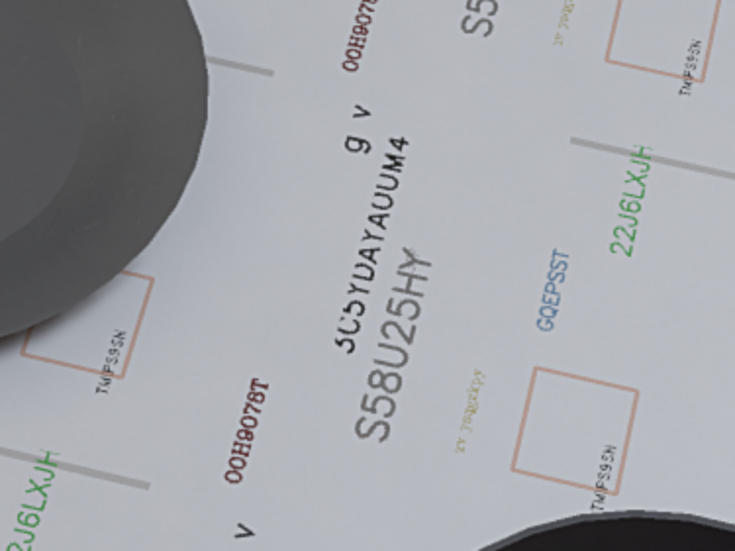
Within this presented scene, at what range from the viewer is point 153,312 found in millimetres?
1120

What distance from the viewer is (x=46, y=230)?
3.701ft

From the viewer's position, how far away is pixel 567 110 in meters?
1.182

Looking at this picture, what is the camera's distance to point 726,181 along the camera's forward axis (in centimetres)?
116.8

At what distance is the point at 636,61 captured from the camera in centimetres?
119.7

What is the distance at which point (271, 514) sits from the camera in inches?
42.40
